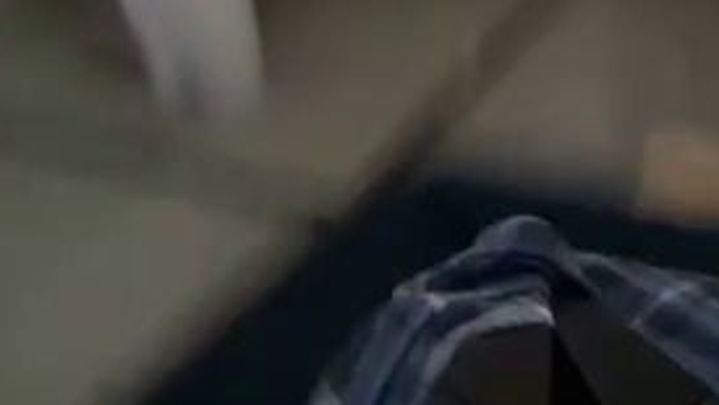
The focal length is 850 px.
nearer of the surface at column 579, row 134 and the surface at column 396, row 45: The surface at column 579, row 134.
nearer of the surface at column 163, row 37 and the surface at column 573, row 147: The surface at column 573, row 147.
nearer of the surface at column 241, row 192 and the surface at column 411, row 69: The surface at column 241, row 192.
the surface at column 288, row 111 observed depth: 2.56 metres.
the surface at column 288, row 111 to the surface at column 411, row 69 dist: 0.40 metres.
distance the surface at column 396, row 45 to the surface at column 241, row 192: 0.82 metres.
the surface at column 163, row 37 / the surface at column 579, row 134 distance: 1.25 metres.
